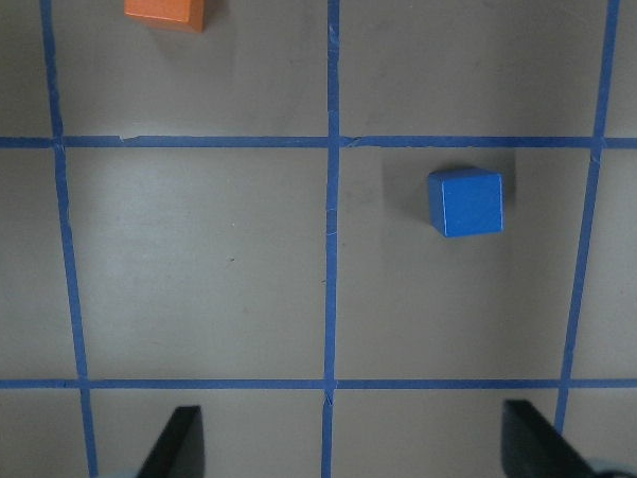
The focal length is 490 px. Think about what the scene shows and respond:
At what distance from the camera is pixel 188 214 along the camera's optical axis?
1.494 feet

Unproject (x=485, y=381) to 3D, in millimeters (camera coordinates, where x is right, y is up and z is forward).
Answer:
(169, -143, 500)

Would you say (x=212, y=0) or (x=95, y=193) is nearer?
(x=212, y=0)

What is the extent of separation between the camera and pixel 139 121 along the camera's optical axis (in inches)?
17.12

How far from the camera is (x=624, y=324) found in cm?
48.8

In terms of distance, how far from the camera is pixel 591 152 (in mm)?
448

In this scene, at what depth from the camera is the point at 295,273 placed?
470mm

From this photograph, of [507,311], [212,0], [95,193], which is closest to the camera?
[212,0]

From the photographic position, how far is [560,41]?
426mm

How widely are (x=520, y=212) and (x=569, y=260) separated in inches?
2.71

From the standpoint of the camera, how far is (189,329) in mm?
481

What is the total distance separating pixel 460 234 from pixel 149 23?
0.308m

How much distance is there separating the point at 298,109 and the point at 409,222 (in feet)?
0.474

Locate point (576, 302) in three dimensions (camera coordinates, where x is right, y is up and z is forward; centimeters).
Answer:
(25.0, -6.2, 48.2)

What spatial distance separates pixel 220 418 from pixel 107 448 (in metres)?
0.125

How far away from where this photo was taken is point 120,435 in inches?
19.96

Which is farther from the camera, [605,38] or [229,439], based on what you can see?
[229,439]

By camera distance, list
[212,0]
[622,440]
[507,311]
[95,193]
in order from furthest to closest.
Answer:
[622,440] > [507,311] > [95,193] > [212,0]

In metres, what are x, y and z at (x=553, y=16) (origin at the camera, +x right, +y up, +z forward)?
(0.201, 0.191, 0.422)

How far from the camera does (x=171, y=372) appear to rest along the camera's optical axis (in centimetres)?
49.2

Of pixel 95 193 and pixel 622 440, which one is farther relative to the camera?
pixel 622 440

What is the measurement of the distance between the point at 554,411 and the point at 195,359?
370mm

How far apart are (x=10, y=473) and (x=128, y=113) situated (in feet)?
1.318
